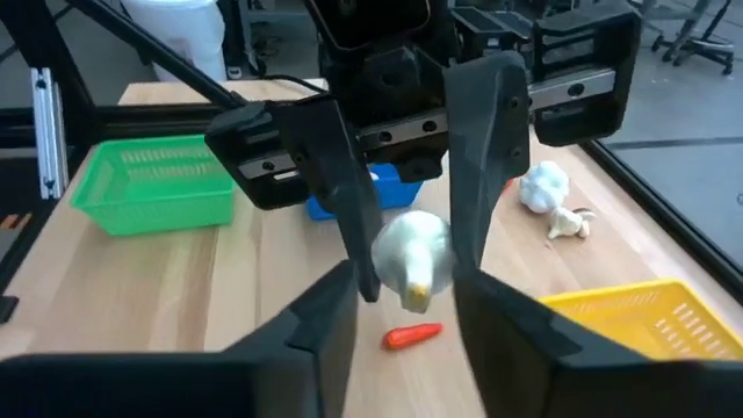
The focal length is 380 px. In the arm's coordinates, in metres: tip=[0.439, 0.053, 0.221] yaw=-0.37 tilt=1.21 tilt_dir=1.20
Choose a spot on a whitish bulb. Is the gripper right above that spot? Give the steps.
Whitish bulb: at (411, 247)
Spot straight below the gripper: (408, 275)
Gap right in the picture: about 0.001 m
Gap up in the picture: about 0.009 m
Picture right, in the arm's axes = (cos(yaw), sin(yaw)) = (cos(-0.37), sin(-0.37)) = (0.932, -0.362)
Picture up, in the arm's axes = (-sin(yaw), cos(yaw)) = (0.362, 0.932)
Move = gap right * picture right + gap up * picture up = 0.001 * (0.932, -0.362) + 0.009 * (0.362, 0.932) = (0.004, 0.008) m
Goal = tip + move = (0.439, 0.053) + (0.004, 0.008) = (0.443, 0.061) m
Distance to move = sqrt(0.004^2 + 0.008^2) = 0.009 m
Lined up (within 0.02 m)? 0.009 < 0.02, so yes
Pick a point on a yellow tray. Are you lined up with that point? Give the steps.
Yellow tray: at (651, 315)
Spot straight below the gripper: (408, 275)
Gap right in the picture: about 0.252 m
Gap up in the picture: about 0.129 m (measured parallel to the ground, though from here the point appears below the landing spot)
Picture right, in the arm's axes = (cos(yaw), sin(yaw)) = (cos(-0.37), sin(-0.37)) = (0.932, -0.362)
Picture up, in the arm's axes = (-sin(yaw), cos(yaw)) = (0.362, 0.932)
Move = gap right * picture right + gap up * picture up = 0.252 * (0.932, -0.362) + 0.129 * (0.362, 0.932) = (0.282, 0.029) m
Goal = tip + move = (0.439, 0.053) + (0.282, 0.029) = (0.721, 0.082) m
Distance to move = sqrt(0.282^2 + 0.029^2) = 0.283 m
Lined up (within 0.02 m)? 0.283 >= 0.02, so no
